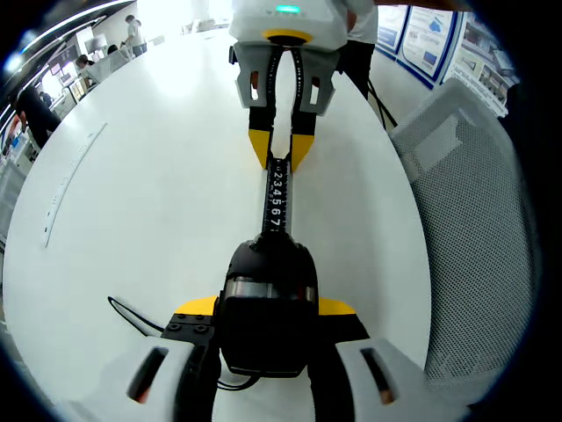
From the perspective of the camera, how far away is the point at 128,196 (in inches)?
6.79

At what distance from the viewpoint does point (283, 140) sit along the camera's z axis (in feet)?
0.725

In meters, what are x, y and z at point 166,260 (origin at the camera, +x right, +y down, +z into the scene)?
(-0.097, 0.042, 0.147)

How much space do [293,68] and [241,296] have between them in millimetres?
508

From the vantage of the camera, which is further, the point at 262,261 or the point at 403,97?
the point at 403,97

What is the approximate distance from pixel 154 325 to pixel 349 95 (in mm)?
486

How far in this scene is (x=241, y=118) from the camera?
9.40 inches

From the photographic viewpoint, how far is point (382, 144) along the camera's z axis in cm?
24.0

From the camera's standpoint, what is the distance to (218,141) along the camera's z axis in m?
0.214

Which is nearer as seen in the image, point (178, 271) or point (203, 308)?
point (203, 308)

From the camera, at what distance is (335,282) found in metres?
0.149

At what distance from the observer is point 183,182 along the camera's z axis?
18.4cm

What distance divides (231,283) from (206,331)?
29 mm

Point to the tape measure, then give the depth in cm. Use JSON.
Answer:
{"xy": [266, 338], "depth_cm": 6.3}

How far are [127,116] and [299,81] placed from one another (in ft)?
1.174

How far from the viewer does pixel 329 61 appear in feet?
0.349

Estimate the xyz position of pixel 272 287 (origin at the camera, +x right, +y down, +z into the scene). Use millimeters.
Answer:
(0, 28, 67)

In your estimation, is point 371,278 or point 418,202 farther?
point 418,202
